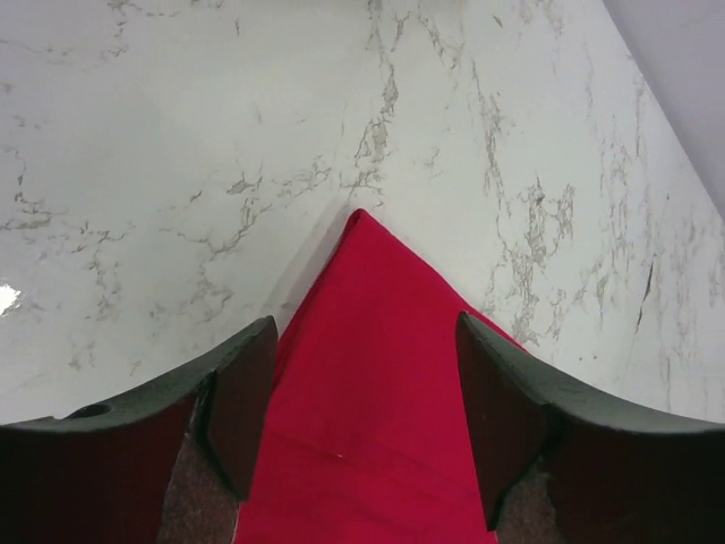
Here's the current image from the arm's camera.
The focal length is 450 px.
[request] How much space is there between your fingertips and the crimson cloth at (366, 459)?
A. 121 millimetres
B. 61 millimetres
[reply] A.
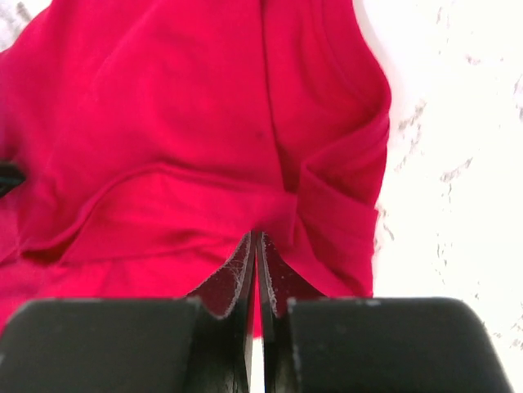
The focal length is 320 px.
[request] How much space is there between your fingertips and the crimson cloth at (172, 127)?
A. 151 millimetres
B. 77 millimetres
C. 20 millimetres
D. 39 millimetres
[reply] B.
